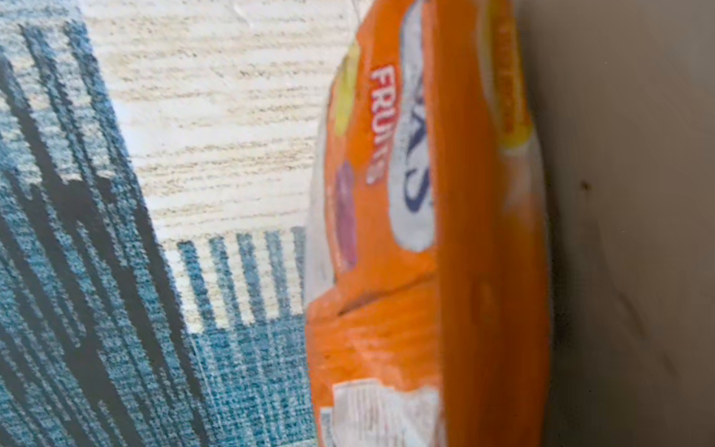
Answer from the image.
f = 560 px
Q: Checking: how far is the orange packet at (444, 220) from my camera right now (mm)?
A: The orange packet at (444, 220) is at a depth of 71 mm.
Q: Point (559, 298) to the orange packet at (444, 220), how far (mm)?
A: Between point (559, 298) and the orange packet at (444, 220), the distance is 35 mm.
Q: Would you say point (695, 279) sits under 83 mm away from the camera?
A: Yep
